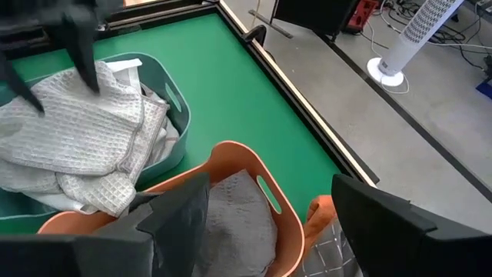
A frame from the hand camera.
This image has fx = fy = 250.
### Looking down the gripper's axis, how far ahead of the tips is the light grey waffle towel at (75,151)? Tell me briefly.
Around 0.205 m to go.

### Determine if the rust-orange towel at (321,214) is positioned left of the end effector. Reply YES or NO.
NO

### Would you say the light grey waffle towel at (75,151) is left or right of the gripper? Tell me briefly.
From what I can see, left.

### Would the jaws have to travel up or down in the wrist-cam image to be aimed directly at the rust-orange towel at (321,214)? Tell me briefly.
Down, as the camera sees it.

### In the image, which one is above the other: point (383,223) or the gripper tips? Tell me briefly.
The gripper tips appear above point (383,223) in the image.

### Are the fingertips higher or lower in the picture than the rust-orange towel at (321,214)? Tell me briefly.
In the picture, the fingertips appear higher than the rust-orange towel at (321,214).

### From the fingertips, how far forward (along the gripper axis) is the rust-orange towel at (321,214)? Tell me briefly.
I'd say 0.218 m.

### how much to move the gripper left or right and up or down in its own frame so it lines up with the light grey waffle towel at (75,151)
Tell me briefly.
The gripper should go 0.242 m left and 0.073 m down.

